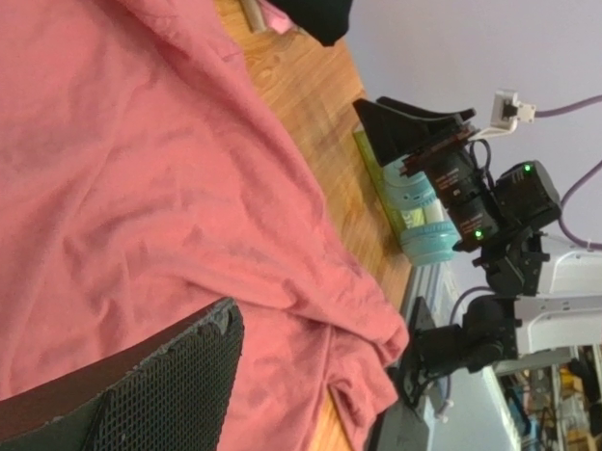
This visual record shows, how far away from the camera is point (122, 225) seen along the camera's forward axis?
421 millimetres

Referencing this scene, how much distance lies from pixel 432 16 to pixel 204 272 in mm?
615

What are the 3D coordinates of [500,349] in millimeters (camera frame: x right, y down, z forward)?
(252, 157, 761)

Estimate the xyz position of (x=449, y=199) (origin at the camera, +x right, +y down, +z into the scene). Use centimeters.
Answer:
(16.9, -2.9, 69.9)

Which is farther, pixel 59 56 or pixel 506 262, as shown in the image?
pixel 506 262

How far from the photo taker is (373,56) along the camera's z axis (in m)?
0.968

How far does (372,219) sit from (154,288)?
0.463m

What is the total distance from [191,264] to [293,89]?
12.57 inches

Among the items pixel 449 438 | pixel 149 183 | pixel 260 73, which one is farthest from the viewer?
pixel 449 438

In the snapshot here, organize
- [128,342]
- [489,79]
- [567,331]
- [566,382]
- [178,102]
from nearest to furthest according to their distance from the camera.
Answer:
[128,342]
[178,102]
[567,331]
[489,79]
[566,382]

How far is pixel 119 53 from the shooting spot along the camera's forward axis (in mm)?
462

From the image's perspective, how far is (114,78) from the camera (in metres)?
0.445

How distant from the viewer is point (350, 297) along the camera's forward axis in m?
0.629

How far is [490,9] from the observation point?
0.887m

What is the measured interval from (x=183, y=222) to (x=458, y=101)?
0.623 meters

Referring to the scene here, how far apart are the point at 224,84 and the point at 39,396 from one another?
43.7 cm

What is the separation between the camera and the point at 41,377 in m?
0.346

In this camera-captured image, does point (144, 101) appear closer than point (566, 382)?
Yes

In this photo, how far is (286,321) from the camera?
57.2cm

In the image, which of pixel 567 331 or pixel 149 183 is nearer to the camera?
pixel 149 183

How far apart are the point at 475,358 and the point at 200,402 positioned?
0.716 m

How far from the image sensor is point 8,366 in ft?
1.082

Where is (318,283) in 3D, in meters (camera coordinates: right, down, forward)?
(0.019, 0.055, 0.603)
